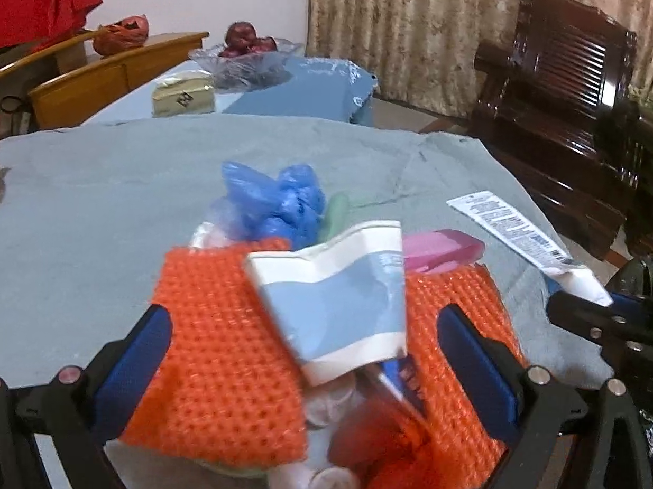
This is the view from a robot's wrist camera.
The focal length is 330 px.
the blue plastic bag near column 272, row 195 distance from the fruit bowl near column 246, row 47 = 0.580 m
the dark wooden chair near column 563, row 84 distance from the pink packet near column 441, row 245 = 1.701 m
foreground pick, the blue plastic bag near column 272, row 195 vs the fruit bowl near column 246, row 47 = the blue plastic bag
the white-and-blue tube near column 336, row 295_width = 0.065 m
